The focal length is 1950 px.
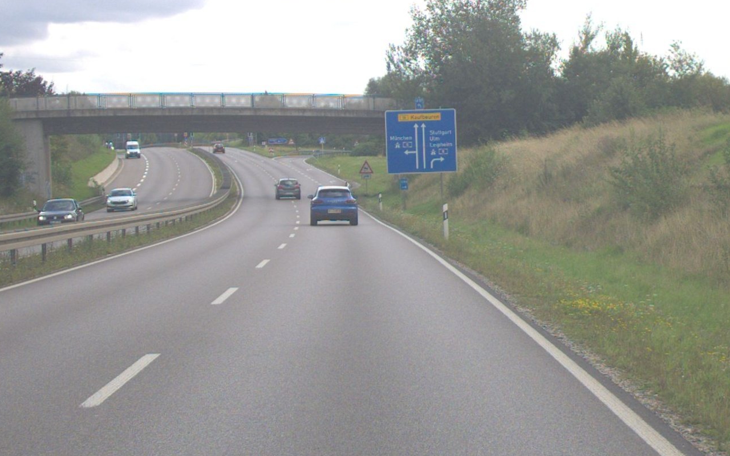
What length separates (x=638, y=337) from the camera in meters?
19.6

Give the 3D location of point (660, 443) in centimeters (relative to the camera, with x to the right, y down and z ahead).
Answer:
(177, 128, 1164)

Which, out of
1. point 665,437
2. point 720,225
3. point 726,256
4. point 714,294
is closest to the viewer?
point 665,437

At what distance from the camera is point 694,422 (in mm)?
13045

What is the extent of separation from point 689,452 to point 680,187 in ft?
105

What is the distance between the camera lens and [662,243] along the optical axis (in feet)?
127

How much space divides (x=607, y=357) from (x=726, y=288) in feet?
40.3

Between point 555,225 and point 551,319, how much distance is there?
35.0 meters

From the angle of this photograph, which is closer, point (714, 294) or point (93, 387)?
point (93, 387)

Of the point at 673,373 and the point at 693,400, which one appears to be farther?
the point at 673,373

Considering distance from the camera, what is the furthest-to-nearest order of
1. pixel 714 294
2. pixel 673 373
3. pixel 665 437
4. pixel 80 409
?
pixel 714 294 → pixel 673 373 → pixel 80 409 → pixel 665 437

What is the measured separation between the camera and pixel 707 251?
1400 inches

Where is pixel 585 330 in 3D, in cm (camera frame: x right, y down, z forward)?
(239, 110, 2106)

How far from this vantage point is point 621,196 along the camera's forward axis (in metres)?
54.7

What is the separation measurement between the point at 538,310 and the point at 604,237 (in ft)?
79.6

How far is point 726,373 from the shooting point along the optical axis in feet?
54.5

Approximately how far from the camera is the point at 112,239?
48532 mm

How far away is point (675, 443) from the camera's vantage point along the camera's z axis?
38.2ft

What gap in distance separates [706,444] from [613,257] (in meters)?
28.5

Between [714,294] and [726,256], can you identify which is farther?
[726,256]

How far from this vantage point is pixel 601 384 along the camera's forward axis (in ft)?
49.4

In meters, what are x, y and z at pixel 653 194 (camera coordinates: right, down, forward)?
(7.41, -0.86, 49.98)

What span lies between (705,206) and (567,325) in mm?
21434
